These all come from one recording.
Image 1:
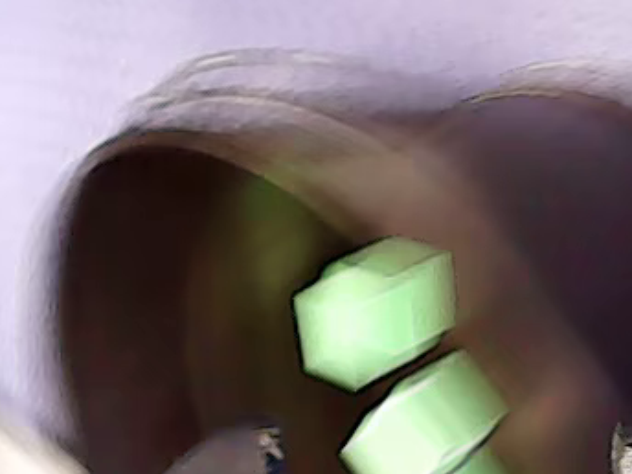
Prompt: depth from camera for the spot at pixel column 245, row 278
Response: about 27.5 cm

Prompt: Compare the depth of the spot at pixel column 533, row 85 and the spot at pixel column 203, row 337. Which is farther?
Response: the spot at pixel column 203, row 337

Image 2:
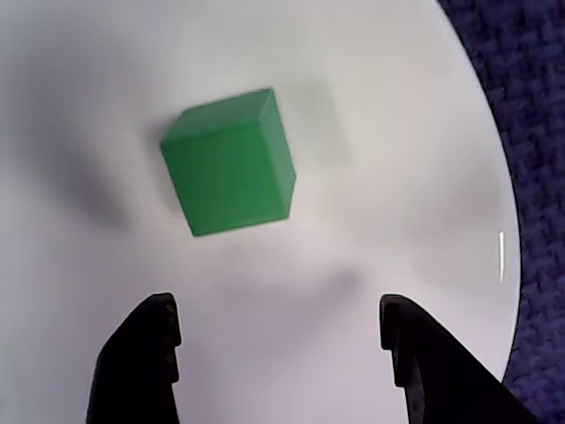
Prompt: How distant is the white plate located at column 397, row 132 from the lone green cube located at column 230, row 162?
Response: about 3.7 cm

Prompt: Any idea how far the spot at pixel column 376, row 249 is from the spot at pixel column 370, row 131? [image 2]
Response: about 2.9 cm

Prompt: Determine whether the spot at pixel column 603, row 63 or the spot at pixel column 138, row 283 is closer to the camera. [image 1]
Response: the spot at pixel column 603, row 63

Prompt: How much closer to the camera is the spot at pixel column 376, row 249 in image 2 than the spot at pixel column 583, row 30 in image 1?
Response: 8.3 cm

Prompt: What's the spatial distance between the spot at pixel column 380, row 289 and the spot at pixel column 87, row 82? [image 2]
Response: about 8.6 cm

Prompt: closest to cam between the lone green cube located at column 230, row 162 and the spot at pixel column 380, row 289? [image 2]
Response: the lone green cube located at column 230, row 162

